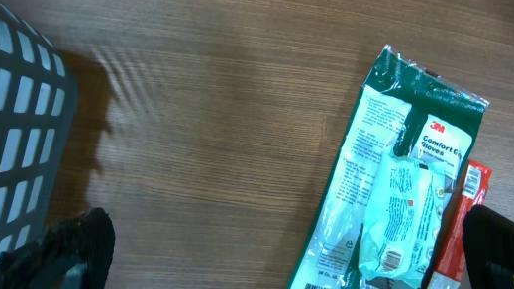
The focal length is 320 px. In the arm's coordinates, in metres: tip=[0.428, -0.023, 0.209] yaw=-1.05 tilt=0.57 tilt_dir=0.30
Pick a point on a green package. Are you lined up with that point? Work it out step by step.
Green package: pixel (417, 115)
Spot straight below the gripper: (262, 168)
Error right in the image ≈ 0.155 m
Error up in the image ≈ 0.055 m
Image right, in the arm's axes = (cos(yaw), sin(yaw)) = (cos(-1.05), sin(-1.05)) = (0.498, -0.867)
Image up, in the arm's axes = (-sin(yaw), cos(yaw)) = (0.867, 0.498)
Move = error right × image right + error up × image up = 0.155 × (0.498, -0.867) + 0.055 × (0.867, 0.498) = (0.125, -0.107) m
Target = tip + move = (0.428, -0.023) + (0.125, -0.107) = (0.553, -0.130) m
Distance to move = √(0.125² + (-0.107)²) = 0.165 m
Lined up (within 0.02 m)? 0.165 ≥ 0.02, so no
